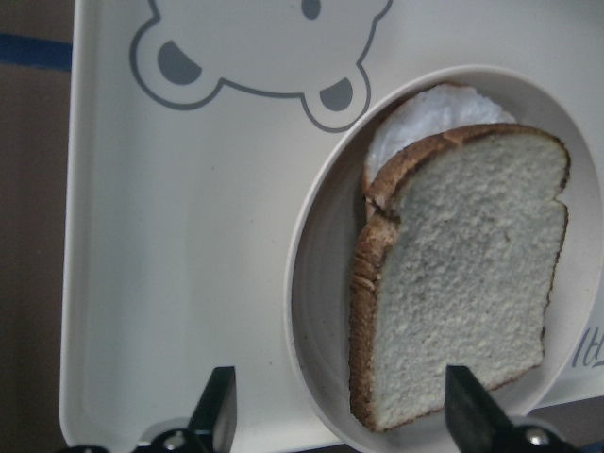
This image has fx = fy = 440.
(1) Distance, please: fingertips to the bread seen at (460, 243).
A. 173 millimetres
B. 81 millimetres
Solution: B. 81 millimetres
